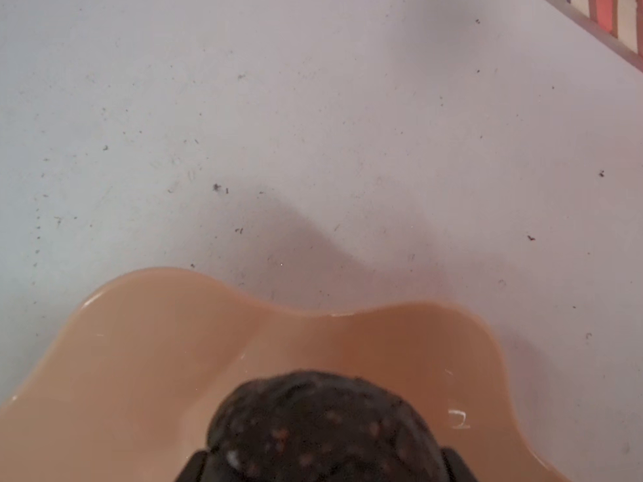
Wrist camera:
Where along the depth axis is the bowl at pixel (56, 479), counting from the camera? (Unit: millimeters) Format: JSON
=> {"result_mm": 140}
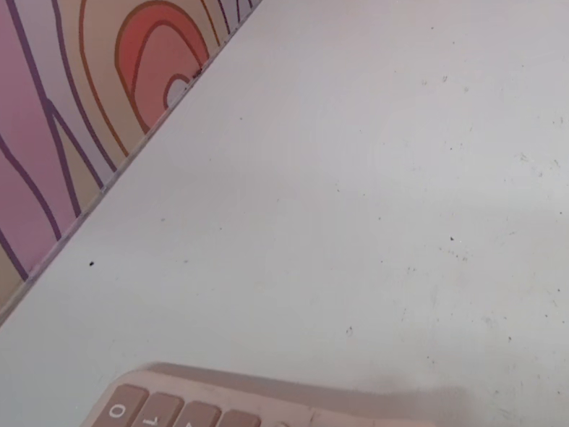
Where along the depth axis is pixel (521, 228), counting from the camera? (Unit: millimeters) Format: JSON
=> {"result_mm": 221}
